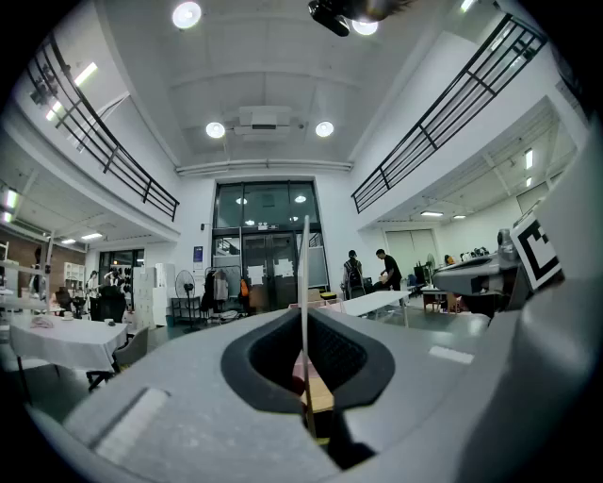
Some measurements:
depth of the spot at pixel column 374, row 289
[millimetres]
3159 mm

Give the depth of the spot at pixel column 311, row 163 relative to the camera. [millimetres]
4469 mm

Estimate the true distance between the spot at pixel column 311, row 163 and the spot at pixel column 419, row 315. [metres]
5.159 m

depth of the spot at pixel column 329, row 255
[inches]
165.0 in

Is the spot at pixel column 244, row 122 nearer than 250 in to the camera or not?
Yes

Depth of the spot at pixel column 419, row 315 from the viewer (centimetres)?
218.3 cm

